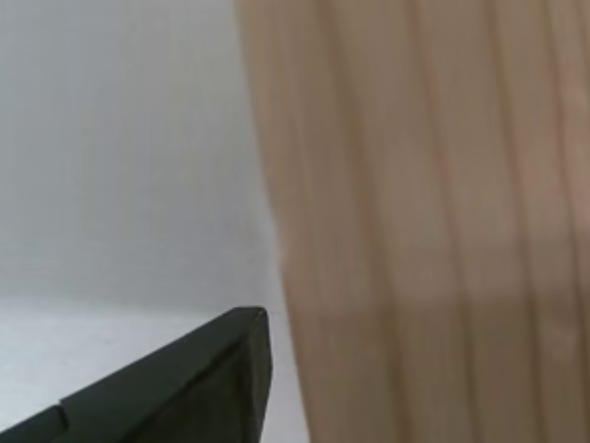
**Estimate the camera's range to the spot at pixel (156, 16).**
The depth is 4.5 inches.

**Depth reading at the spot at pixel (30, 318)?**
5.1 inches.

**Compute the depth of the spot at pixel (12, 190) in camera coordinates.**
Close to 4.9 inches.

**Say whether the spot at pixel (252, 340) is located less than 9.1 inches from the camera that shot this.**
Yes

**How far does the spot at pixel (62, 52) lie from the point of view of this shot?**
Maybe 4.6 inches.

